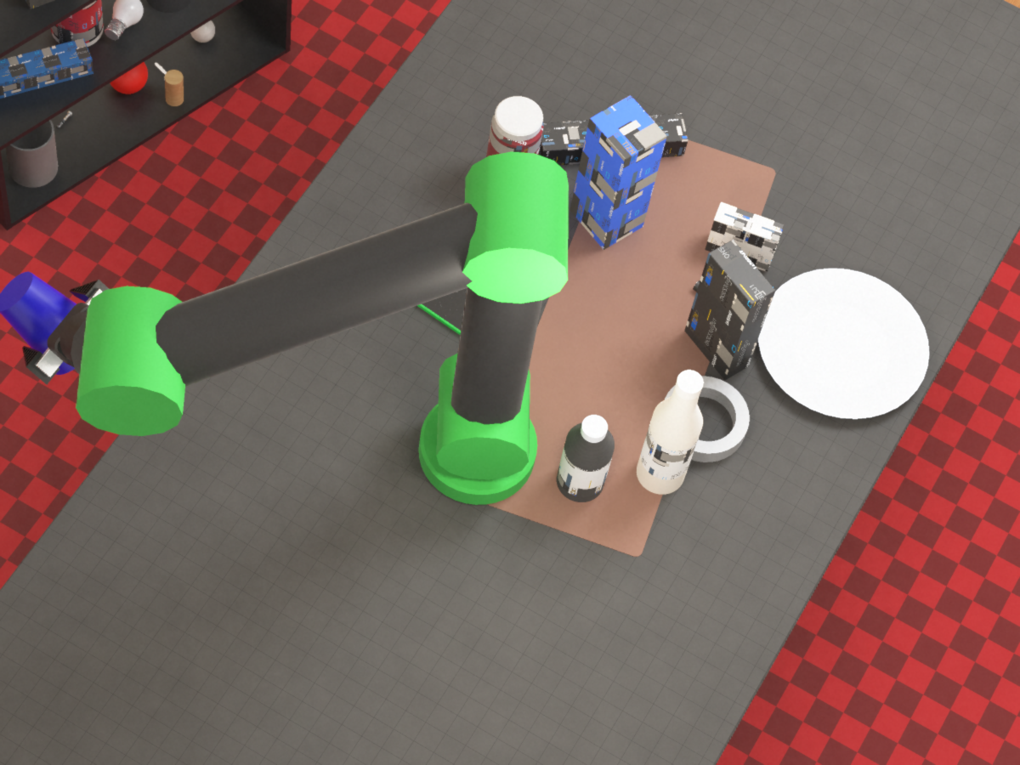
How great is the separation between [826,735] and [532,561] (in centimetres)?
96.6

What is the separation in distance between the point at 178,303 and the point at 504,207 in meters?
0.356

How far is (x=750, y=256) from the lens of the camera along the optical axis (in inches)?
125.76

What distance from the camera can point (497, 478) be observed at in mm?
2969

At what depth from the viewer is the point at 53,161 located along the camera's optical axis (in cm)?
407.6

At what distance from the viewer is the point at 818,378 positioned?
3138mm

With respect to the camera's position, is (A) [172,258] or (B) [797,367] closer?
(B) [797,367]

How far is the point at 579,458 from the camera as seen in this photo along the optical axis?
2.936 m

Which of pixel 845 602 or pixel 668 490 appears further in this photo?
pixel 845 602

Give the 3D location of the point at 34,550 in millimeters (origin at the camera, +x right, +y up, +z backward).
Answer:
(-561, -198, -2925)

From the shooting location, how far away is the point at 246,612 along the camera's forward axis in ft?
9.555

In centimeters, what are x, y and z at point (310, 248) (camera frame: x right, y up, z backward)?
(-25.4, 17.1, -316.4)

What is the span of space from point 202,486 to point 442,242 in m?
0.592

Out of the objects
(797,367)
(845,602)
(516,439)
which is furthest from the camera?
(845,602)

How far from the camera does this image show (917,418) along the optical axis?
13.309 ft

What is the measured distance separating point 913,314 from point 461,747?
83.2 cm

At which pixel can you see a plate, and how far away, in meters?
(844, 343), 3.167 meters

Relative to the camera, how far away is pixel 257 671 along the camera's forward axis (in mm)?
2878
